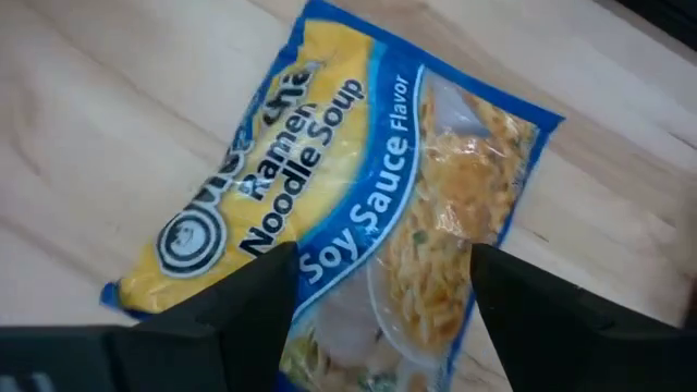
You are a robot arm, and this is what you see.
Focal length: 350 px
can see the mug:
0
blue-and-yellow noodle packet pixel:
(349, 207)
